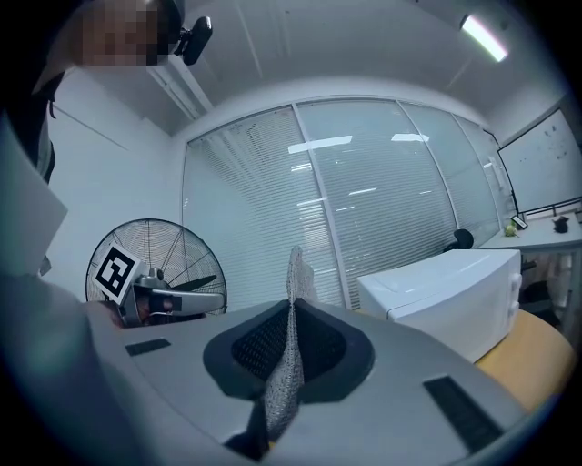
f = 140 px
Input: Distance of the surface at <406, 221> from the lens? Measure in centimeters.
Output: It's about 75.8 centimeters away.
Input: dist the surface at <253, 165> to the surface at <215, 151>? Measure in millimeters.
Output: It's about 421 millimeters.
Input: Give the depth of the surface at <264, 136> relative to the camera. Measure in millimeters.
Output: I'd say 941 millimeters.
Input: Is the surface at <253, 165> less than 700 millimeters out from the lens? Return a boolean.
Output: False
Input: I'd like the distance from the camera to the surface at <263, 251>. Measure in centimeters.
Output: Roughly 84.1 centimeters from the viewpoint.
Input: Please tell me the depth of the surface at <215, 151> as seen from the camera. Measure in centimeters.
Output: The surface at <215, 151> sits about 97.1 centimeters away.
